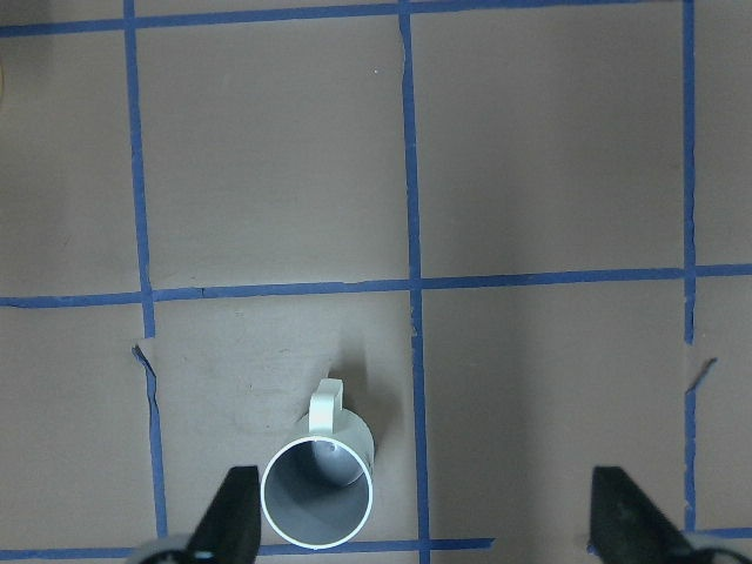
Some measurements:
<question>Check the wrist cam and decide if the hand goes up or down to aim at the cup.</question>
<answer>Aiming the end effector at the cup requires, in the camera image, a move down.</answer>
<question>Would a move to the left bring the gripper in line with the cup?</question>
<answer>Yes.</answer>
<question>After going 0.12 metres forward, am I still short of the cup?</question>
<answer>Yes.</answer>
